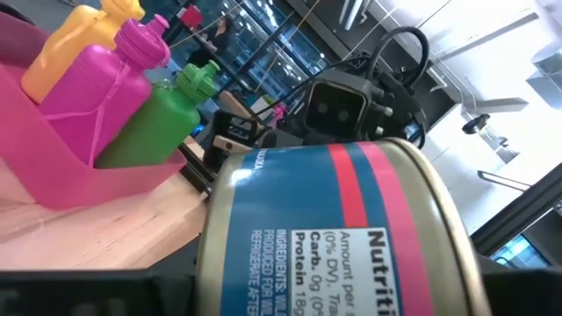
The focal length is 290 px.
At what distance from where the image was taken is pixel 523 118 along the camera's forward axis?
3540 millimetres

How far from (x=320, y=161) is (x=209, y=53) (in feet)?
15.196

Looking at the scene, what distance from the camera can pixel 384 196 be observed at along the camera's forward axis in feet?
0.192

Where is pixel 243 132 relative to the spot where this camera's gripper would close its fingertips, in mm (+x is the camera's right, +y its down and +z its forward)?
(-44, -44, 139)

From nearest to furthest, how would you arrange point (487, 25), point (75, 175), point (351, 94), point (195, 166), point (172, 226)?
point (351, 94), point (75, 175), point (172, 226), point (195, 166), point (487, 25)

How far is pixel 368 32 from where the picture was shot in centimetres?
432.8

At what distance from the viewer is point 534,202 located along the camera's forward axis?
48.5 centimetres

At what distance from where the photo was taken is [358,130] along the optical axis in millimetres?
227

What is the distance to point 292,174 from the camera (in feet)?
0.226

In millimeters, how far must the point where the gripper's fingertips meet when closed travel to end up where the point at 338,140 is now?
135

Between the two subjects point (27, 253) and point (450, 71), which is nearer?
point (27, 253)

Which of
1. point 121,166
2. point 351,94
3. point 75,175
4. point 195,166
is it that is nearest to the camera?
point 351,94

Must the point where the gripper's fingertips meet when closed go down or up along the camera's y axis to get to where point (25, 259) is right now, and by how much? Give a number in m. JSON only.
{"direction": "down", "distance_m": 0.060}

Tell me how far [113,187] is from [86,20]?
0.208 meters

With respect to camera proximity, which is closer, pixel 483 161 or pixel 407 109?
pixel 407 109

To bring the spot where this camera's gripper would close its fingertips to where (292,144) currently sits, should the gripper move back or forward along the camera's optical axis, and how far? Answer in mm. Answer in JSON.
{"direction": "forward", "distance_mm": 102}

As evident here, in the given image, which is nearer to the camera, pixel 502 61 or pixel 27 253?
pixel 27 253

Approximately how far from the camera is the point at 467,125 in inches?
164.22

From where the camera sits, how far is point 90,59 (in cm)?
27.3

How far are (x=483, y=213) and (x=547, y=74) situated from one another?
2.163 metres

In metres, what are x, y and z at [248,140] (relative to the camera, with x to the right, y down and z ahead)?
(-0.030, -0.017, 0.248)

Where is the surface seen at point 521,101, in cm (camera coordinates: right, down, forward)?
(292.2, -73.0, 344.6)

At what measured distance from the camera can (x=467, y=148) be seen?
4.145 metres

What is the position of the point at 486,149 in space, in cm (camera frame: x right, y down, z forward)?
(292.6, -16.1, 405.3)

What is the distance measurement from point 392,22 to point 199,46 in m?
2.921

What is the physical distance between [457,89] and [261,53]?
3.075 m

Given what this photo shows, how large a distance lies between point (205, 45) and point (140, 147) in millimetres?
4320
